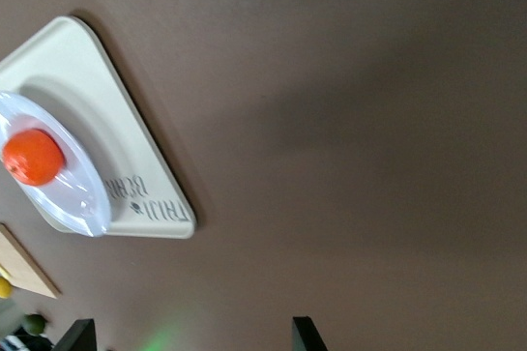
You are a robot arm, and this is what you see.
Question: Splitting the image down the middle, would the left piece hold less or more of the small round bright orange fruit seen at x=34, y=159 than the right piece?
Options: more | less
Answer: more

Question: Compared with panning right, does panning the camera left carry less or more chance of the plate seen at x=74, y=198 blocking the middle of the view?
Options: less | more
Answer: more

